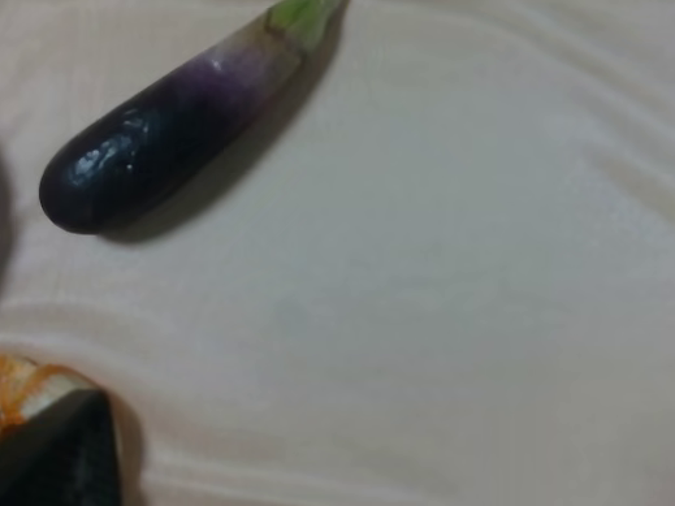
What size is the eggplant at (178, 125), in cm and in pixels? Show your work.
Real size ≈ 16.8 cm
Endpoints: (48, 218), (337, 14)
Size in pixels = √((337 - 48)² + (218 - 14)²) = 354 px
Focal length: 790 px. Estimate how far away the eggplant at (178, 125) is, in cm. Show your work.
Depth = focal length · real size / size in pixels = 790 · 16.8 / 354 = 37.5 cm
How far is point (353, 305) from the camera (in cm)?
37.7
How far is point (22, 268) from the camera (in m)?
0.391
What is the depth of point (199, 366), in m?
0.379
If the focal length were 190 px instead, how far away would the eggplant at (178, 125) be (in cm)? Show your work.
Depth = focal length · real size / size in pixels = 190 · 16.8 / 354 = 9.0 cm
